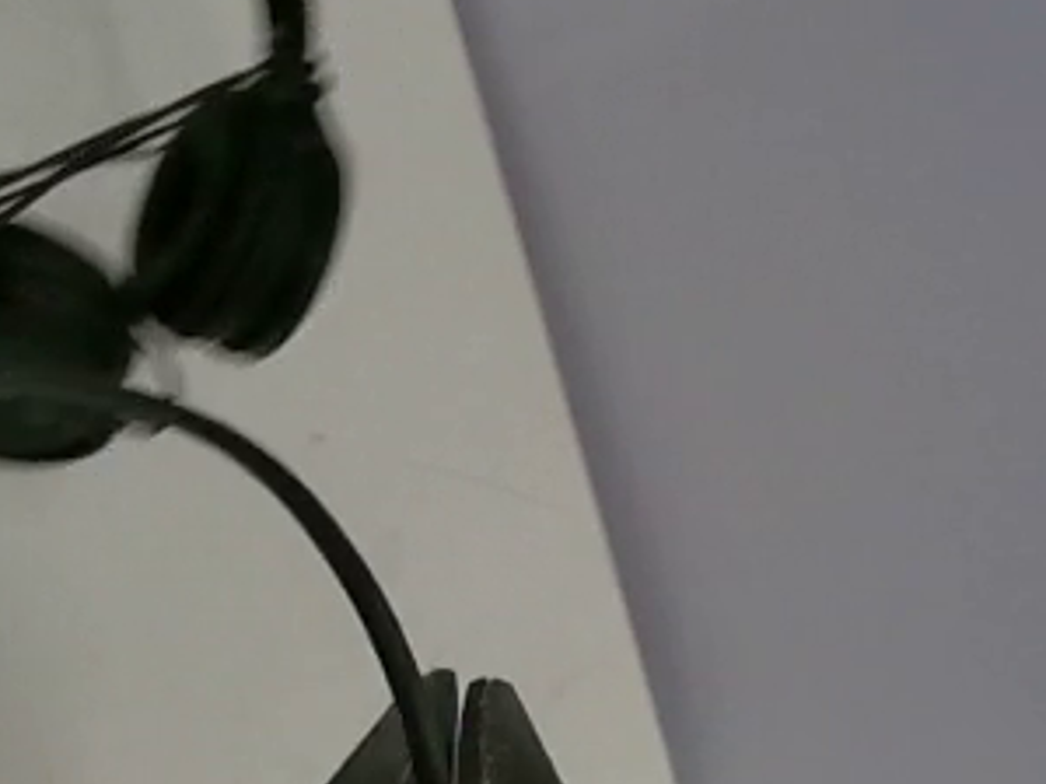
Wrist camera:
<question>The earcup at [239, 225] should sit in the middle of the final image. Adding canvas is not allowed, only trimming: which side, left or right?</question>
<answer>Right</answer>
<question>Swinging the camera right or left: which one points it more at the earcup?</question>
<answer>Left</answer>
